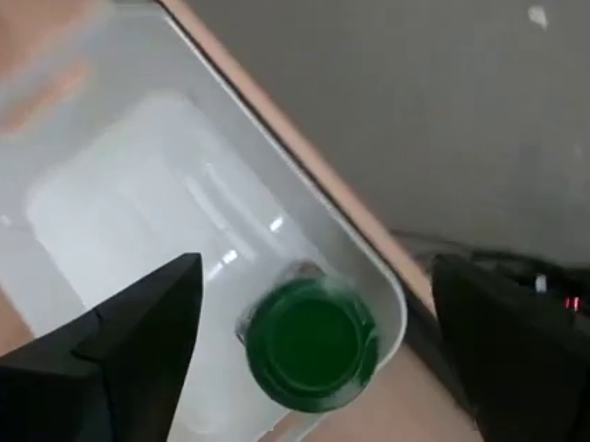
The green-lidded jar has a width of 4.4cm.
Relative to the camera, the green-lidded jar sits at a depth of 14.9cm.
